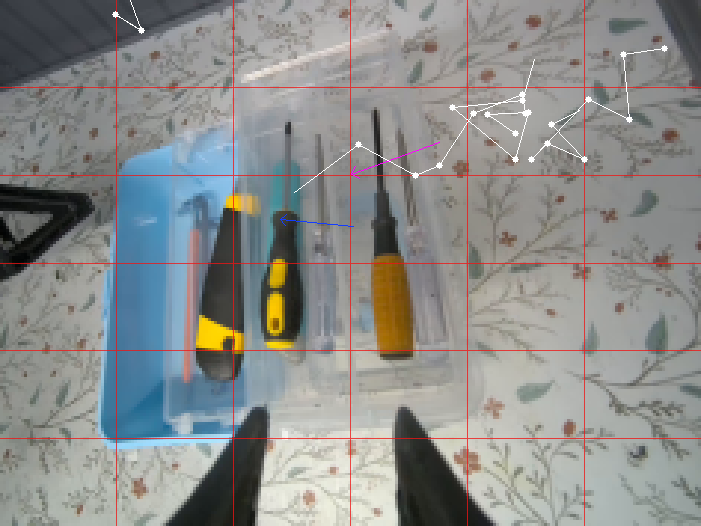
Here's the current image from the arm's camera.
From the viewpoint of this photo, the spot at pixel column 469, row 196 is 0.30 m away.
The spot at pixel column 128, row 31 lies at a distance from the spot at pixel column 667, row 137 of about 0.75 m.
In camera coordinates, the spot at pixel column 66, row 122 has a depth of 0.44 m.
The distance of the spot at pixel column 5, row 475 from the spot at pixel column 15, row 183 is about 0.40 m.
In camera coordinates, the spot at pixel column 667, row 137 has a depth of 0.28 m.
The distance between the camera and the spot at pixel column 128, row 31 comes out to 0.48 m.
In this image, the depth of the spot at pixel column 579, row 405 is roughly 0.25 m.
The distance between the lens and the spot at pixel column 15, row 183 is 0.43 m.
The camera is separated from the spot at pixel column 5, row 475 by 0.33 m.
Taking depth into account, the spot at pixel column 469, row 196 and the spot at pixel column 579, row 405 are 0.19 m apart.
